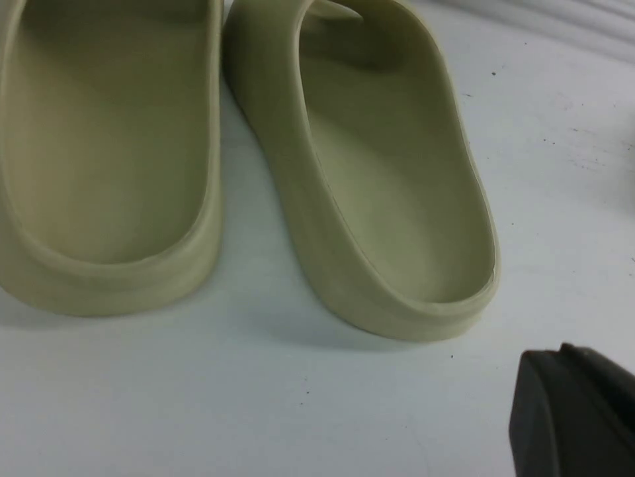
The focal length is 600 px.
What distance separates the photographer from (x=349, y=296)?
236 millimetres

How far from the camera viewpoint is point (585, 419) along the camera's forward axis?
91 millimetres

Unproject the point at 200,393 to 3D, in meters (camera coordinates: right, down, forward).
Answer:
(-0.041, 0.054, 0.209)

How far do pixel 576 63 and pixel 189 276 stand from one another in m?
0.400

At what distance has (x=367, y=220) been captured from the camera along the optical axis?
264 millimetres

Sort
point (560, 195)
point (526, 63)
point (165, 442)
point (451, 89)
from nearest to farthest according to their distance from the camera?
point (165, 442)
point (451, 89)
point (560, 195)
point (526, 63)

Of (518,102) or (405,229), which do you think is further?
(518,102)

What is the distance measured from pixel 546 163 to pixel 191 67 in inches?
8.72

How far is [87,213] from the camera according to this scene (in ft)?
0.764

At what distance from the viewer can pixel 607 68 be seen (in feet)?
1.636

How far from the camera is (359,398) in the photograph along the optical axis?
0.224 m

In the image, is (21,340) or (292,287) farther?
(292,287)

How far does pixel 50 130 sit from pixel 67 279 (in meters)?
0.084

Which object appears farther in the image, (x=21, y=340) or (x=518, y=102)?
(x=518, y=102)

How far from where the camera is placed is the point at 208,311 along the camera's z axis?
232mm

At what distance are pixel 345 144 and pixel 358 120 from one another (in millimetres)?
19

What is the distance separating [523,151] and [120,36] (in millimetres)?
244

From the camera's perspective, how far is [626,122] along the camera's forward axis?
442 millimetres

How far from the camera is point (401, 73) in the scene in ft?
1.012

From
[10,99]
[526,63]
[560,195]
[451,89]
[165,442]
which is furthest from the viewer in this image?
[526,63]

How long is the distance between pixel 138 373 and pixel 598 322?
21.3 centimetres

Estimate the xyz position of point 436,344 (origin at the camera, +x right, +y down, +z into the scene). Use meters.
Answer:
(0.050, 0.045, 0.252)

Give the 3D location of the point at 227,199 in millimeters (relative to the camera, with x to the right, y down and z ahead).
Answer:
(-41, -18, 274)
